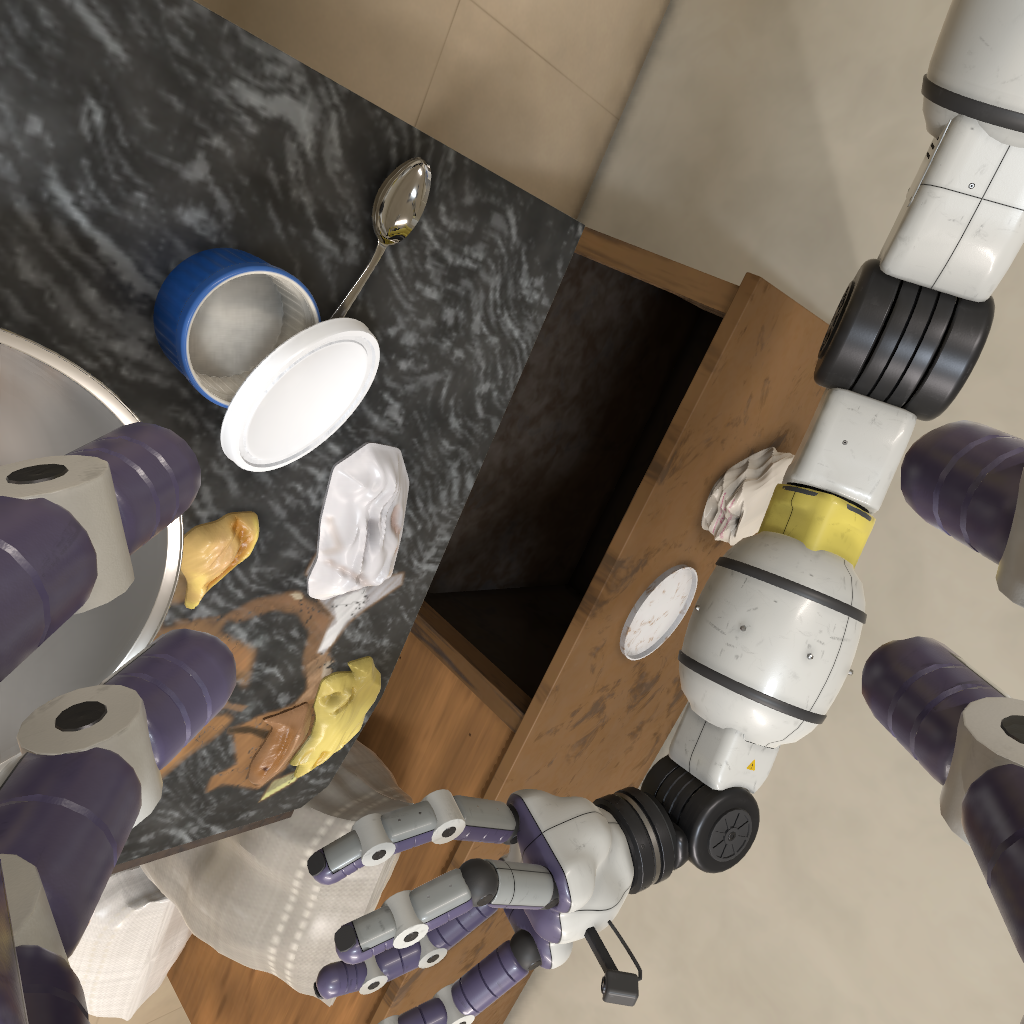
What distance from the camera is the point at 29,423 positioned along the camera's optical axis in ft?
1.343

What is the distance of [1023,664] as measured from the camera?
53.19 inches

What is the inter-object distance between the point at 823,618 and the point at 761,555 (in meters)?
0.075

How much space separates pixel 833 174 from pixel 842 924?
59.22 inches

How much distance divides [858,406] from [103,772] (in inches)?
26.50

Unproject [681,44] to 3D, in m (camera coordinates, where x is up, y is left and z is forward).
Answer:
(1.096, -0.397, 1.815)

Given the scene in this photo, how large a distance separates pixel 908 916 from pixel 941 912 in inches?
2.37

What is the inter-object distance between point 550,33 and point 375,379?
55.66 inches

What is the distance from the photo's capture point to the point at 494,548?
165.3cm

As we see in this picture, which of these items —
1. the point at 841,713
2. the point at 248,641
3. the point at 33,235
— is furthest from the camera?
the point at 841,713

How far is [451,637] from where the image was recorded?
1.407 metres

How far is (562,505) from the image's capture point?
175.2 centimetres

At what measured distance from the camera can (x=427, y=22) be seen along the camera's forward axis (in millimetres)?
1459

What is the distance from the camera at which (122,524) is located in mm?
164

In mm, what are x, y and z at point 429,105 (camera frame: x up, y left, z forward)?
(812, 165, 1547)

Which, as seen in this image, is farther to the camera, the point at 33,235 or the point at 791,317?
the point at 791,317

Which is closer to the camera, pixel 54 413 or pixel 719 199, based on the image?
pixel 54 413

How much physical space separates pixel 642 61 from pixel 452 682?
1.537 metres

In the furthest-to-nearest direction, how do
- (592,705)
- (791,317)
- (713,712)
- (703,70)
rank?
1. (703,70)
2. (592,705)
3. (791,317)
4. (713,712)

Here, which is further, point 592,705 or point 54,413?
point 592,705

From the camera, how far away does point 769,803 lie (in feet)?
5.328

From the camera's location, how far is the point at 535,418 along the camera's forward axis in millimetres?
1526

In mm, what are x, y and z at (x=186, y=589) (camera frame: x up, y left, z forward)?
(-58, 242, 576)
